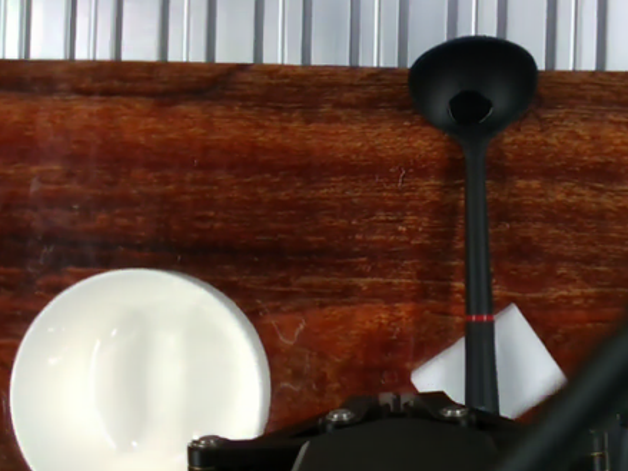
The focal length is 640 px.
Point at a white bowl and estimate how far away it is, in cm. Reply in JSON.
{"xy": [140, 372], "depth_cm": 53.1}
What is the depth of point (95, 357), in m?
0.519
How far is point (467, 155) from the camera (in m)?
0.512
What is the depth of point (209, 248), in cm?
54.1
